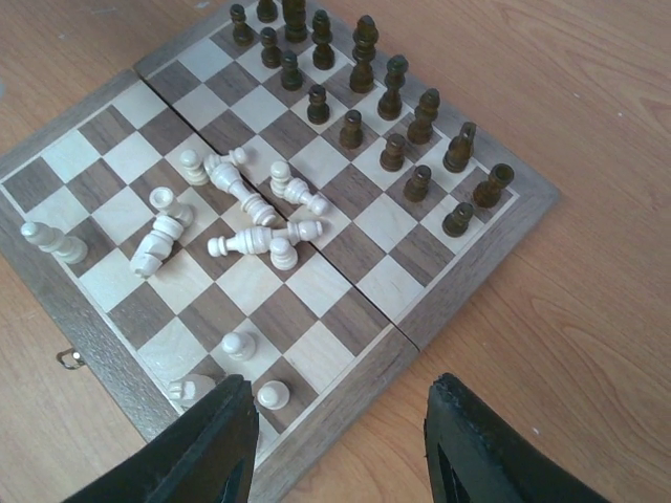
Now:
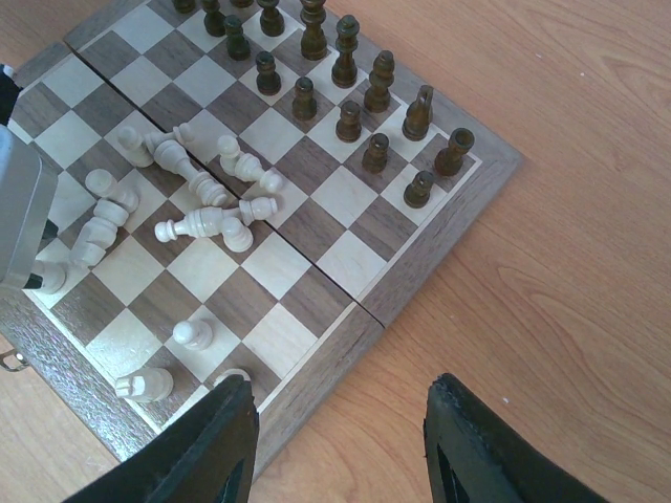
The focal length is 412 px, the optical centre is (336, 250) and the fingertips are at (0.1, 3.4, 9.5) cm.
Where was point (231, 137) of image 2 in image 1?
[283, 162]
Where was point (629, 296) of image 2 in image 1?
[664, 334]
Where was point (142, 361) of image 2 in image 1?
[188, 367]
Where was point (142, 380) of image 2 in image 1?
[192, 386]
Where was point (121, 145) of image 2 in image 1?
[180, 164]
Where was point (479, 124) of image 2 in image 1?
[517, 159]
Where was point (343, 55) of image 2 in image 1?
[390, 90]
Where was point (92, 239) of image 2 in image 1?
[151, 251]
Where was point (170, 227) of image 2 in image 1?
[222, 243]
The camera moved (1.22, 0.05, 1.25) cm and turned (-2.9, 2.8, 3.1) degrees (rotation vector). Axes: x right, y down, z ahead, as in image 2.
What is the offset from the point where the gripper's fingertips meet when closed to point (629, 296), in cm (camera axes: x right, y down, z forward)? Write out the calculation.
In image 1: (664, 334)
Lens distortion: small
Without the rotation = (664, 334) rotated by (2.9, -2.8, -3.1) degrees = (633, 293)
Disparity in x = 633 - 629 = 4 px, too small to triangulate
Depth by eye ≈ 26.4 cm
Right of the camera ≈ 19.1 cm
Down from the camera ≈ 2.9 cm
From the fingertips = (right, down, depth) - fingertips = (19.1, 2.9, 26.4) - (0.1, 3.4, 9.5) = (19.0, -0.5, 16.9) cm
Would the fingertips close on that exact spot? no
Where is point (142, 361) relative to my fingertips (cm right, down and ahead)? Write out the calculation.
In image 1: (188, 367)
Lens distortion: small
Without the rotation = (188, 367) rotated by (2.9, -2.8, -3.1) degrees = (173, 355)
Disparity in x = 173 - 142 = 31 px
Pixels from centre = 173 - 336 = -163 px
Depth = (focal length * move right - pixels from centre * move ahead) / disparity = (412 * 1.22 - (-163) * 1.25) / 31 = (502.64 - (-203.75)) / 31 = 706.39 / 31 = 22.8 cm
Right of the camera = (x - centre x) * depth / focal length = (142 - 336) * 22.8 / 412 = -10.7 cm
Down from the camera = (y - centre y) * depth / focal length = (361 - 250) * 22.8 / 412 = 6.1 cm
From the fingertips = (right, down, depth) - fingertips = (-10.7, 6.1, 22.8) - (0.1, 3.4, 9.5) = (-10.8, 2.7, 13.3) cm
Would the fingertips close on that exact spot? no
